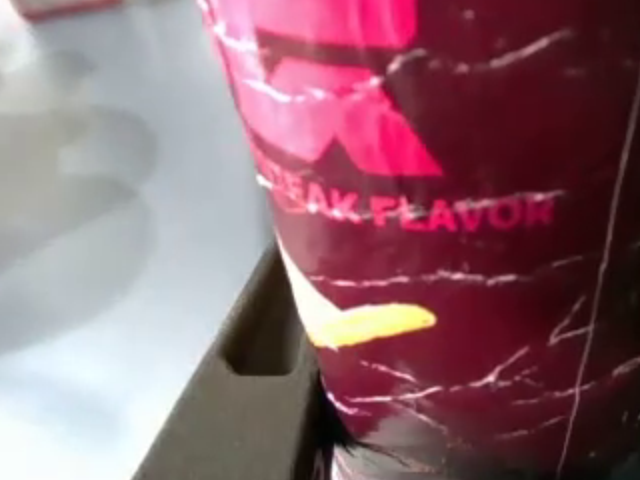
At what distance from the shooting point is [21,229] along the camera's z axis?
0.268 m

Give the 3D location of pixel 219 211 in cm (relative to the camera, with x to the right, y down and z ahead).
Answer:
(-3.7, -1.1, 25.8)

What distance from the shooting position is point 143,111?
1.025 ft

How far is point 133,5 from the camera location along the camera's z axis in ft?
1.221

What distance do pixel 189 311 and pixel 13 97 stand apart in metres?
0.169

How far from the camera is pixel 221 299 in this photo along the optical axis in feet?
0.740

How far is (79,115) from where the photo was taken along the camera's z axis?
0.315 metres

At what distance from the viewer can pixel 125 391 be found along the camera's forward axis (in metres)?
0.210

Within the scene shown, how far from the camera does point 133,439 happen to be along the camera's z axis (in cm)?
19.8

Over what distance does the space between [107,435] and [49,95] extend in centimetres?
18.8

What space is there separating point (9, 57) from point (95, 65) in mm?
45

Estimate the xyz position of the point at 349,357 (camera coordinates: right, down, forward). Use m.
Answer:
(0.004, 0.013, 0.074)

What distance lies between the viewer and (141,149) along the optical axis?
0.962ft

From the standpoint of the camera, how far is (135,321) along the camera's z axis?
0.228m

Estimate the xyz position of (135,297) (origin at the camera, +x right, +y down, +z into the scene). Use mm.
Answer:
(-60, 19, 236)
